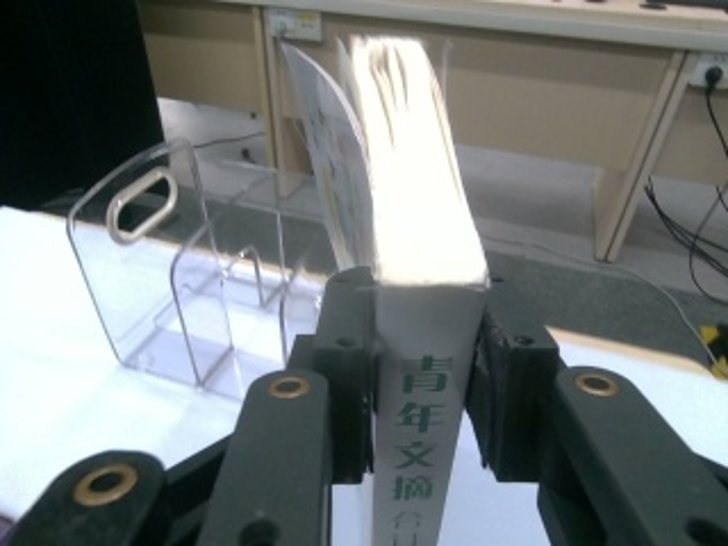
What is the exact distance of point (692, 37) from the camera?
47.07 inches

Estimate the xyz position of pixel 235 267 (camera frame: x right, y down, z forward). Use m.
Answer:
(-0.130, -0.006, 0.504)

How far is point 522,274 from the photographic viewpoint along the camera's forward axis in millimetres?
1592

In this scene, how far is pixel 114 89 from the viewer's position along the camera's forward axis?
56.96 inches

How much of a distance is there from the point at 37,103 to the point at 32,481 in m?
1.52

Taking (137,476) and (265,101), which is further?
(265,101)

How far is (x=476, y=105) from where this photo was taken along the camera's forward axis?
1485 millimetres

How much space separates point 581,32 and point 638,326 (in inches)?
32.33

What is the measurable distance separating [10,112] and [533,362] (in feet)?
5.74

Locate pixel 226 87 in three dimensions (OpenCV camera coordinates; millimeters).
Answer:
(-479, -647, 1726)

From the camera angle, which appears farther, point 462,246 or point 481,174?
point 481,174

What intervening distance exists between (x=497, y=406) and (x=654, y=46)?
59.03 inches

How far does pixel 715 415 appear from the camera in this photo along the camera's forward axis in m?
0.38

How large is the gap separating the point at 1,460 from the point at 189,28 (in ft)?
5.35

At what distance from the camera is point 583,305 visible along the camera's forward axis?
1476mm

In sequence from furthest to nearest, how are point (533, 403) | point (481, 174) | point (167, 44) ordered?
1. point (481, 174)
2. point (167, 44)
3. point (533, 403)

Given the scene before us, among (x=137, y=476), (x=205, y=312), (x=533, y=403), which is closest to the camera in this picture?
(x=137, y=476)

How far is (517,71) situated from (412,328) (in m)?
1.49

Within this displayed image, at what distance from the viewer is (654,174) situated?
1433 mm

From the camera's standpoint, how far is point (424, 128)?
9.6 centimetres

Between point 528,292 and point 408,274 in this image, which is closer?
point 408,274

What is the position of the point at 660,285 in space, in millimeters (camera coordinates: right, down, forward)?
(946, 40, 1554)

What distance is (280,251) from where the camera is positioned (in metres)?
0.48
